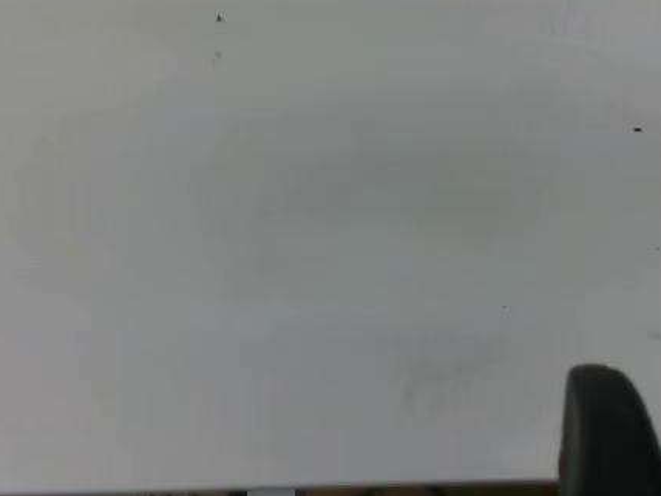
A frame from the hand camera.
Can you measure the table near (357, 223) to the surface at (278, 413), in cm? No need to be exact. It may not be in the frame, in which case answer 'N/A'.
9 centimeters.
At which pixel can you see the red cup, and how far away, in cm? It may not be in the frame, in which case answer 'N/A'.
N/A
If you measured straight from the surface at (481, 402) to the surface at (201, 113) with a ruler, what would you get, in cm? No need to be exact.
19 centimeters.
